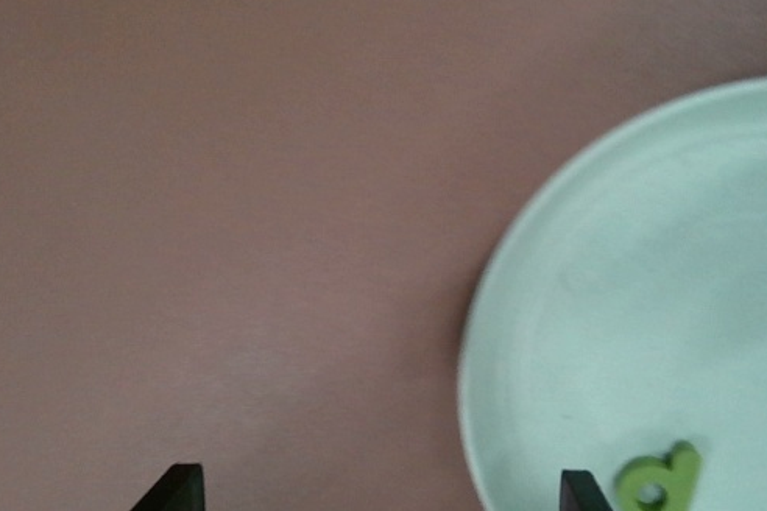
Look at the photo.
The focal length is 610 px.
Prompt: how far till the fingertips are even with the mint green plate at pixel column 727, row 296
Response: 41mm

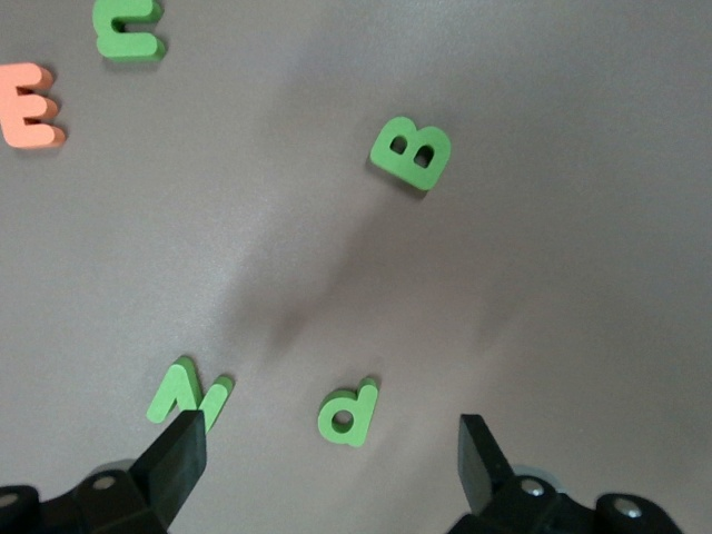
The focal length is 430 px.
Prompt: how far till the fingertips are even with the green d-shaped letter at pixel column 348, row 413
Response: 44mm

